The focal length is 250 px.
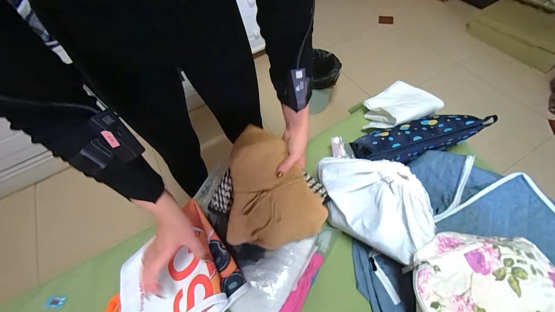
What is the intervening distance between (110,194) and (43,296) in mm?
870

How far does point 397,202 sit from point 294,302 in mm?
296

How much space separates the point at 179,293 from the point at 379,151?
51.0 cm

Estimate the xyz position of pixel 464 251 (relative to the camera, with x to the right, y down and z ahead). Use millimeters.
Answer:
(332, 170, 438)

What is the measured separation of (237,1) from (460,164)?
2.006 feet

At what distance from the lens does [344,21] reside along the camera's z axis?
2.127 metres

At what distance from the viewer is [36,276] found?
1068mm

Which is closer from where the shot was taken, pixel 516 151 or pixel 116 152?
pixel 116 152

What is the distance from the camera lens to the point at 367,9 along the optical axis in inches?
81.05

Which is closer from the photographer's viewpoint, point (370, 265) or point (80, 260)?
point (370, 265)

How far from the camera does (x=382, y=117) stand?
2.291ft

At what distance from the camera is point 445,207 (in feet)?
1.948

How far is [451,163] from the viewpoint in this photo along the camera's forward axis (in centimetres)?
55.6

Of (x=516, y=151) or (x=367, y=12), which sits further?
(x=367, y=12)

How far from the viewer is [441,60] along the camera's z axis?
5.887ft

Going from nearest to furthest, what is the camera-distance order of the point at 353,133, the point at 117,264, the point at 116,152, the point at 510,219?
the point at 116,152 < the point at 510,219 < the point at 117,264 < the point at 353,133

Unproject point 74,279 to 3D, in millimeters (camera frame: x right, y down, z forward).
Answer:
(-499, 305, 609)

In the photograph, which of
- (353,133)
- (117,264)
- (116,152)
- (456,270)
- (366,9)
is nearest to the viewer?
(116,152)

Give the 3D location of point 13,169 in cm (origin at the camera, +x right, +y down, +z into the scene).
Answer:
(-136.2, 6.9, 127.9)

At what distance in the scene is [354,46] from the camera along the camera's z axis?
7.030ft

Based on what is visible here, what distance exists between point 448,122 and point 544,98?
1273 millimetres

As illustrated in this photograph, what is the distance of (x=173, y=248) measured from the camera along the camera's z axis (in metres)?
0.396

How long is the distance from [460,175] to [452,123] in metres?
0.126
